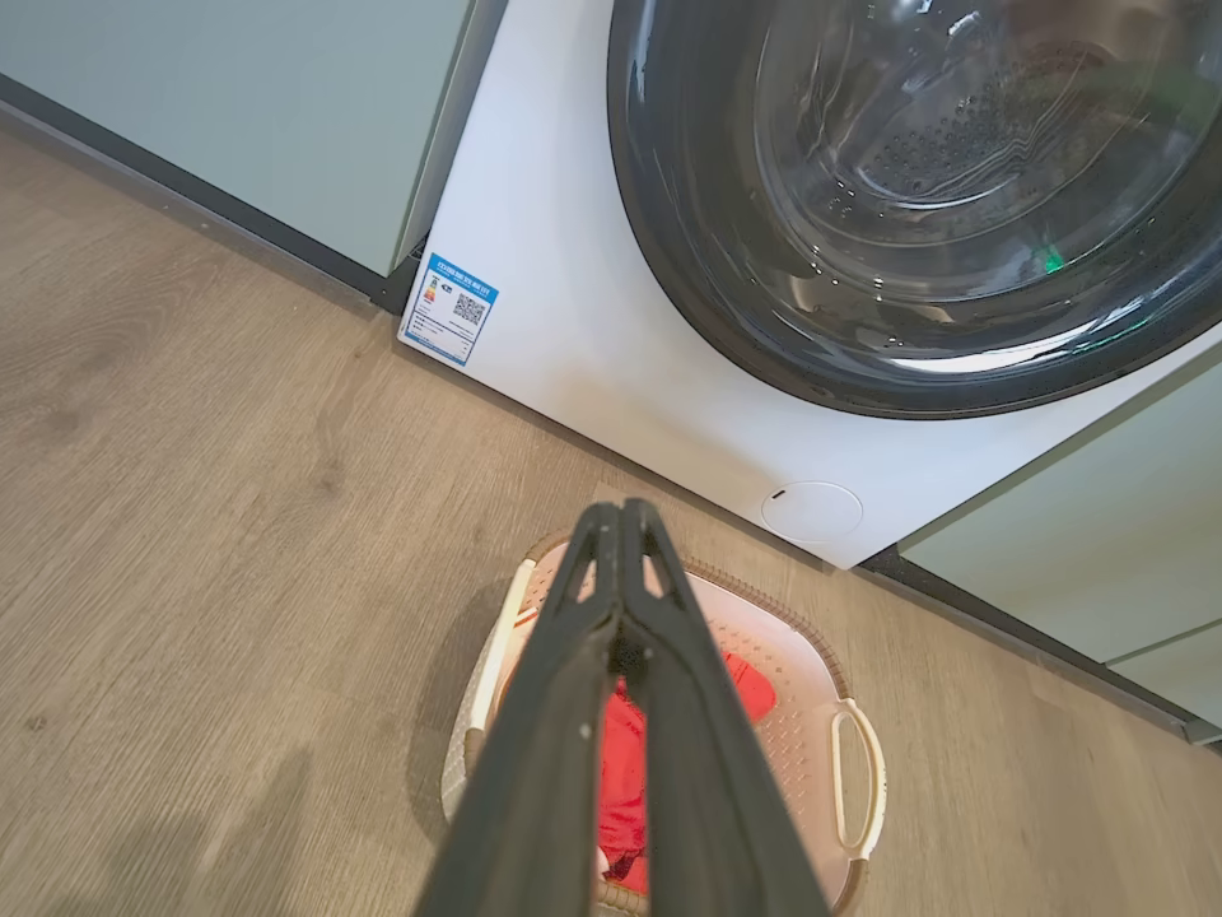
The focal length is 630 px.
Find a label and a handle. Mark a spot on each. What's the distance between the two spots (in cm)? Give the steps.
Label: at (449, 310), depth ≈ 60.4 cm
Handle: at (862, 845), depth ≈ 41.9 cm
Difference in the image plane ≈ 52.4 cm
Depth difference = 60.4 - 41.9 = 18.5 cm
Total distance = √(difference in the image plane² + depth difference²) = √(52.4² + 18.5²) = 55.6 cm
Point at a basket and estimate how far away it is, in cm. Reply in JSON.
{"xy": [760, 632], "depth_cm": 52.5}
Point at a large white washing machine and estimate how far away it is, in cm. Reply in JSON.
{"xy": [845, 233], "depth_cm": 49.0}
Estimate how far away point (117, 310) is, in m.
0.545
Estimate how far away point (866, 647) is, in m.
0.777
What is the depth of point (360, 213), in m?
0.558
